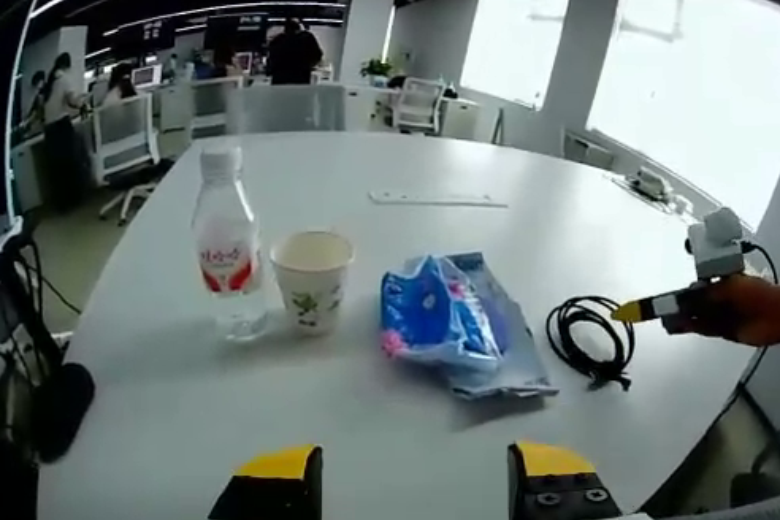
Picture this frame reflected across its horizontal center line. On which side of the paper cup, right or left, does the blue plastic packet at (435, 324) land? Right
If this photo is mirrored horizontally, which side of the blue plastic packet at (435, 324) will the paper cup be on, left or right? Right
